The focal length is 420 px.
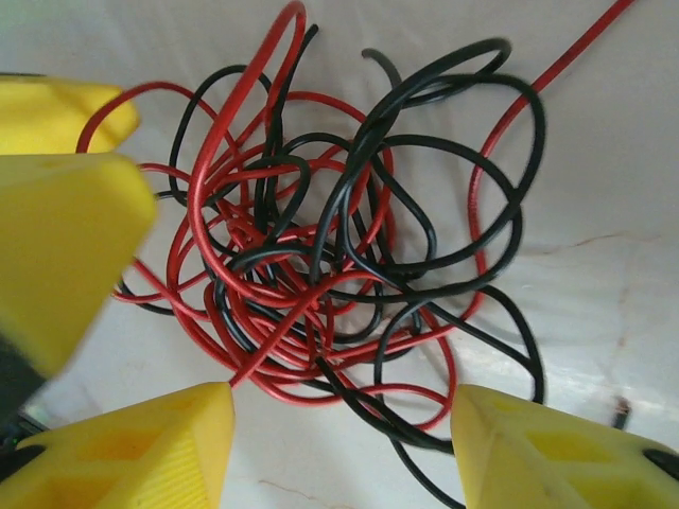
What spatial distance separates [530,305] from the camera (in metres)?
0.143

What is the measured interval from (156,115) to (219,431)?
0.184 metres

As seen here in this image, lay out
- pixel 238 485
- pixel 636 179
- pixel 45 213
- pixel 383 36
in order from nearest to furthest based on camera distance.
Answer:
1. pixel 45 213
2. pixel 636 179
3. pixel 383 36
4. pixel 238 485

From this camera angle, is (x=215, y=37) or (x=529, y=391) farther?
(x=215, y=37)

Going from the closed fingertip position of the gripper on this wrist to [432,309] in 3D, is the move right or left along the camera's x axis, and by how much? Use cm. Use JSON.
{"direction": "right", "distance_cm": 3.4}

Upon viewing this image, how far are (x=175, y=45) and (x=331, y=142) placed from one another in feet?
0.334

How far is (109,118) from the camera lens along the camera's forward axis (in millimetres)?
153

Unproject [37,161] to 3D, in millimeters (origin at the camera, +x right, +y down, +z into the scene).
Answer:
(-52, -16, 72)

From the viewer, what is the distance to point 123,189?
0.256ft

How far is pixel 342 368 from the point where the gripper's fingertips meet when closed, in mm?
81

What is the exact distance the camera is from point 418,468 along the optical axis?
0.181 m

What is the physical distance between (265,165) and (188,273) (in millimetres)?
103

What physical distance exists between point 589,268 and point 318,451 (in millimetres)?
151

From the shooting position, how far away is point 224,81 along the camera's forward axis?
0.188m

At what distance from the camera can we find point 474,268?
151 mm

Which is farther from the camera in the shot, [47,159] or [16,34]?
[16,34]

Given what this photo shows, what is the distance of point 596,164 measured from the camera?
0.125m

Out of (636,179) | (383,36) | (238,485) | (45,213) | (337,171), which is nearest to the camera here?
(45,213)

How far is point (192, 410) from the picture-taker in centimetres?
7.6

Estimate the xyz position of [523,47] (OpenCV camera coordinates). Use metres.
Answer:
(0.058, -0.064, 0.128)

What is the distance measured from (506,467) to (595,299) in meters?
0.090

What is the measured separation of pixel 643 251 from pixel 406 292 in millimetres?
73

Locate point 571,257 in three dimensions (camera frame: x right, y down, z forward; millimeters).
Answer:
(76, 1, 134)

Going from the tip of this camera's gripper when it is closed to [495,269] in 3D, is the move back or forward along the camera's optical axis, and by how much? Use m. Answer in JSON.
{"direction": "forward", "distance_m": 0.034}

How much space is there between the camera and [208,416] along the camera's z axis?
0.078 meters

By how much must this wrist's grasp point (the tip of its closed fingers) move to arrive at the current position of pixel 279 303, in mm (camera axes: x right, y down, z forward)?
(-21, -17, 49)

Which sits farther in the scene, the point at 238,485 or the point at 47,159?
the point at 238,485
